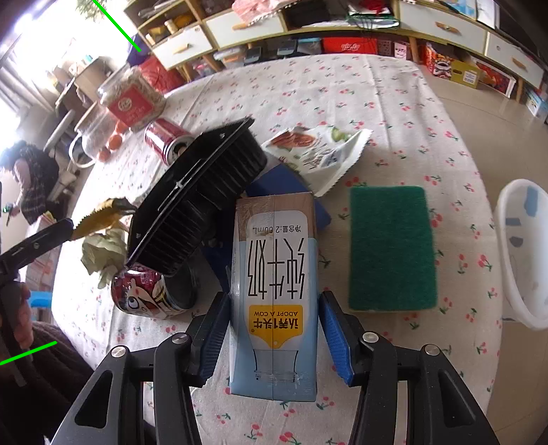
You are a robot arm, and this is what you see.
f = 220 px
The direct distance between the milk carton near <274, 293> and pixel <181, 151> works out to 21.4 centimeters.
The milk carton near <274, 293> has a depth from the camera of 10.3 centimeters.
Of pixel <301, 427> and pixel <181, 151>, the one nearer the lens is pixel <301, 427>.
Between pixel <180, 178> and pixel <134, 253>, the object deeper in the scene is pixel <180, 178>.
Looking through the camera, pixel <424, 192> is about 12.7 centimeters away.
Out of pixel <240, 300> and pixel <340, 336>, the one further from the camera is pixel <240, 300>.
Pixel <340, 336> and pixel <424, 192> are 11.8 centimeters apart.
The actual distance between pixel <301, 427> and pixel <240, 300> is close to 11.7 centimeters.
